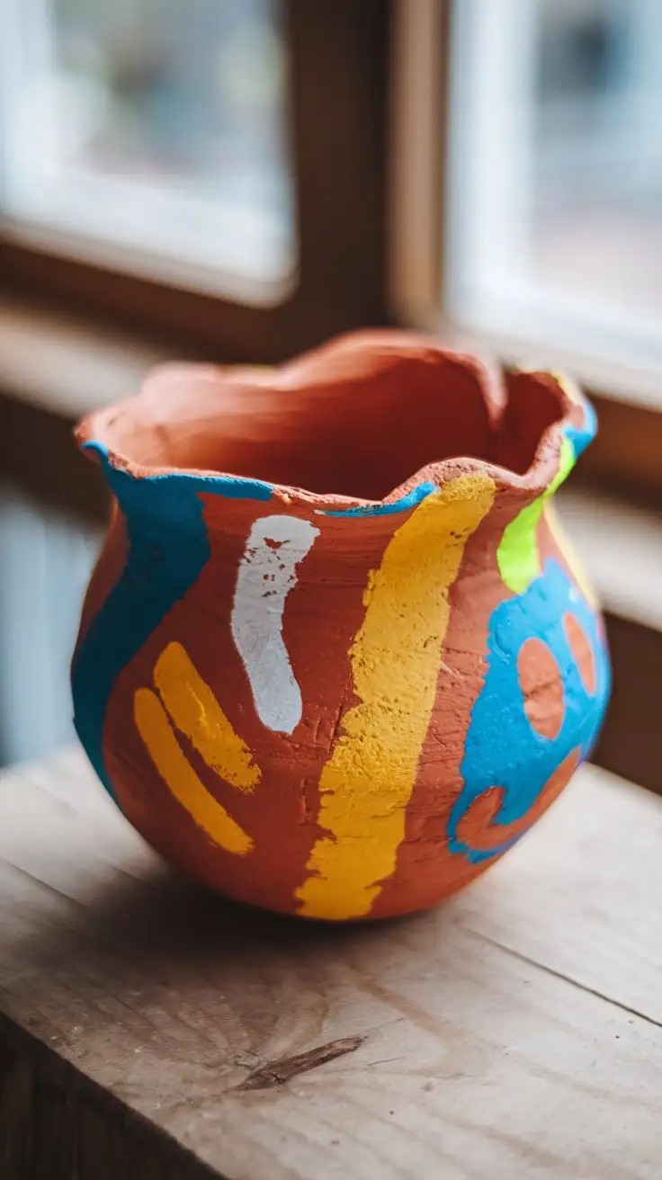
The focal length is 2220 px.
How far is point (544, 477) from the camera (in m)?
0.503
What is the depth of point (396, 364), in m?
0.586
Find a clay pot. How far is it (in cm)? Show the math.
Position in the image: (337, 620)
Opposite edges: (299, 912), (375, 332)
Span in the image = √((375 − 299)² + (912 − 332)²) = 585 px
Physical span ≈ 13.5 cm
Distance from the camera = focal length × physical span / span in the image = 2220 × 13.5 / 585 = 51.2 cm
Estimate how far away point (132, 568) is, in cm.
52.6
